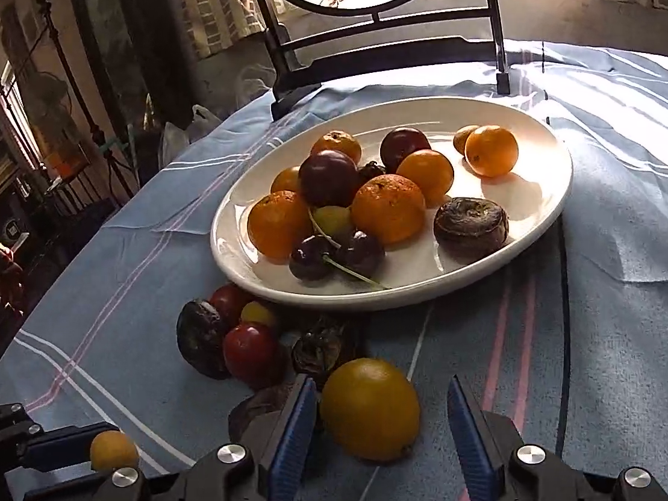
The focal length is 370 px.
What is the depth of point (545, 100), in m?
0.34
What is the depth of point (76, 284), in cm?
32.0
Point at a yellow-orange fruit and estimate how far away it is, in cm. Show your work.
Position in the image: (370, 409)
Edges: (333, 372), (410, 448)
Apparent size = √((410 - 333)² + (448 - 372)²) = 108 px
True size ≈ 4.1 cm
Depth = focal length · true size / apparent size = 370 · 4.1 / 108 = 14.0 cm
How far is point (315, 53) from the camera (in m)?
1.16
